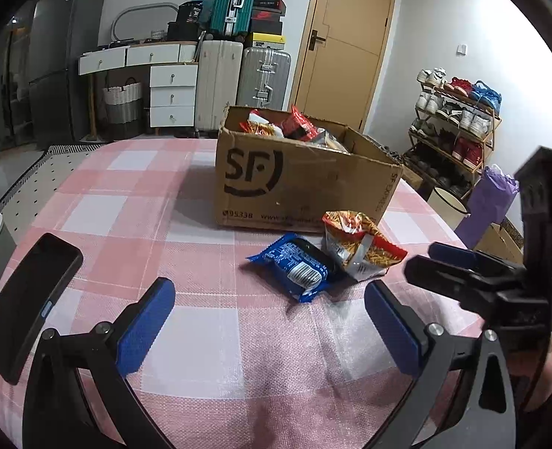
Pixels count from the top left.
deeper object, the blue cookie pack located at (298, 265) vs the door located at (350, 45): The door.
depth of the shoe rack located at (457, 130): 120.2 cm.
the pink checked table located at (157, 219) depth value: 21.1 cm.
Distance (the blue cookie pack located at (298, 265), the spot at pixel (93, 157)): 38.0 cm.
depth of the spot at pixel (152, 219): 20.9 cm.
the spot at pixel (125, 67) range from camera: 100.4 cm.
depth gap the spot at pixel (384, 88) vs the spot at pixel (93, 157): 176.9 cm.
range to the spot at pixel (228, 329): 14.4 cm.
